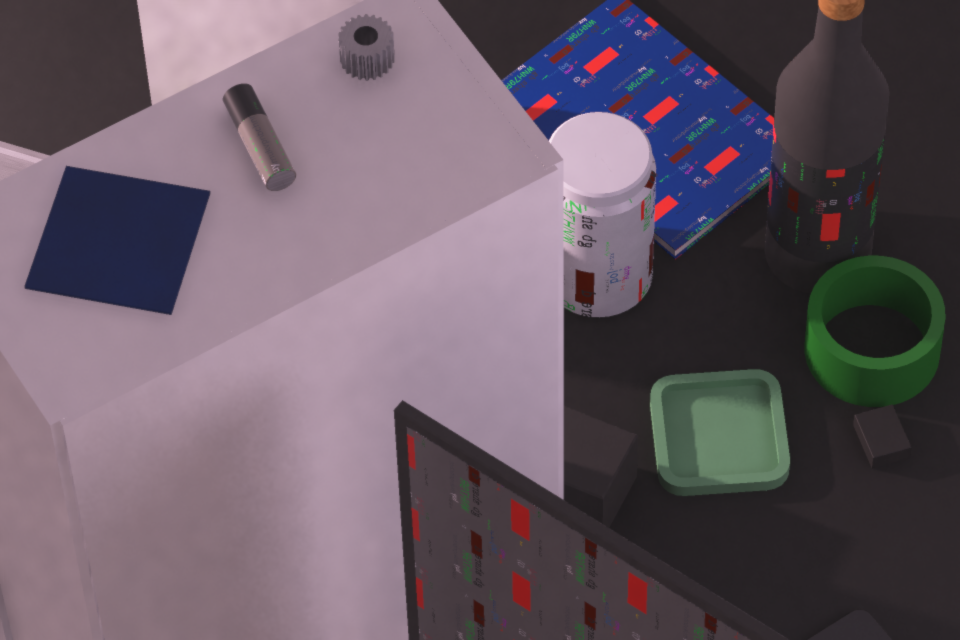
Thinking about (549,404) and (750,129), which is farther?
(750,129)

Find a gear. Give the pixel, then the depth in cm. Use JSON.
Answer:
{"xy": [366, 47], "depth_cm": 223.5}

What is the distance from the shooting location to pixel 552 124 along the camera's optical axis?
9.512ft

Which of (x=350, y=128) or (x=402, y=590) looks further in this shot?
(x=402, y=590)

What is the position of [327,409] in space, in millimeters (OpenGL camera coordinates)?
(-86, -51, -2266)

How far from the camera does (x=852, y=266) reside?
278.2 cm

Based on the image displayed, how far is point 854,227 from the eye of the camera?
9.082 feet

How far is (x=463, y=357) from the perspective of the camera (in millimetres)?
2308

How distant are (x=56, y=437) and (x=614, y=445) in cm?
64.2

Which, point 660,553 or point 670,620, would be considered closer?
point 670,620

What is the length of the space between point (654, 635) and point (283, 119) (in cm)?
35.3

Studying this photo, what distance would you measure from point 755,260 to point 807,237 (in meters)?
0.08

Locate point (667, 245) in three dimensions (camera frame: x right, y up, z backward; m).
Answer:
(0.133, 0.053, -2.846)

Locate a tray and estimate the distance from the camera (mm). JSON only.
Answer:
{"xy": [719, 432], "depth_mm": 2762}

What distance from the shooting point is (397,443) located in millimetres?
2224

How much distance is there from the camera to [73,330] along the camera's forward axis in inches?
84.98

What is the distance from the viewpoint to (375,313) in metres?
2.22

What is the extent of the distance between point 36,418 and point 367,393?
8.50 inches

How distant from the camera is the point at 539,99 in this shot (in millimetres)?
2912
